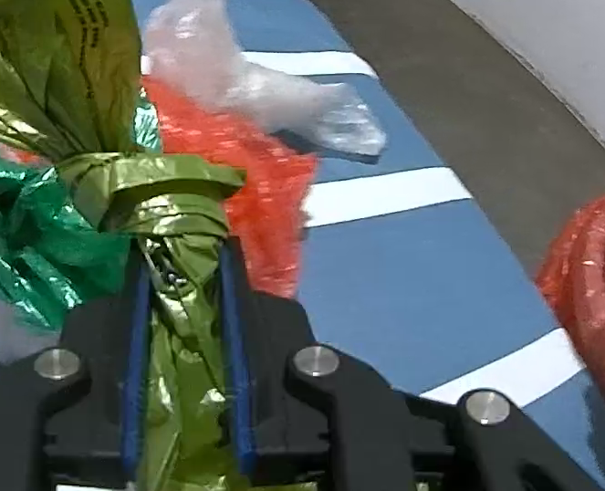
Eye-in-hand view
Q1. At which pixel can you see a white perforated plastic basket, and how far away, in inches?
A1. white perforated plastic basket not found

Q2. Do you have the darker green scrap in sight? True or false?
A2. true

